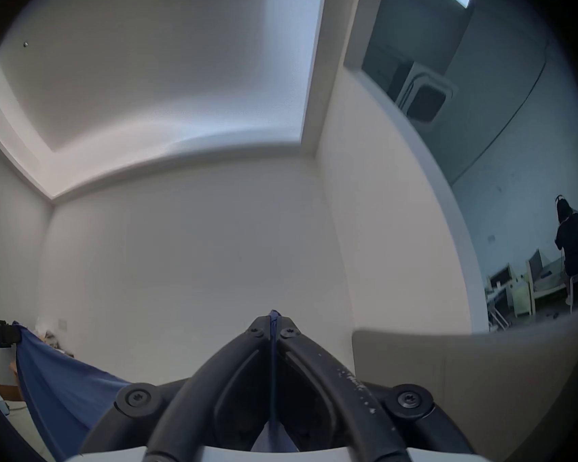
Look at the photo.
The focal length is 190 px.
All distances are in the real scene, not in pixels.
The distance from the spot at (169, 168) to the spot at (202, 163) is 31 centimeters.
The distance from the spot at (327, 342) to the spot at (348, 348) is 15 centimeters.
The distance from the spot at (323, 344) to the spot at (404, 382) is 62 centimeters.
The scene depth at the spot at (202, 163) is 147 centimeters.
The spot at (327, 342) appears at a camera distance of 102 centimeters.
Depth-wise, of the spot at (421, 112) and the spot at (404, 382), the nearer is the spot at (404, 382).
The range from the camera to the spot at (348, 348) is 101 centimeters.
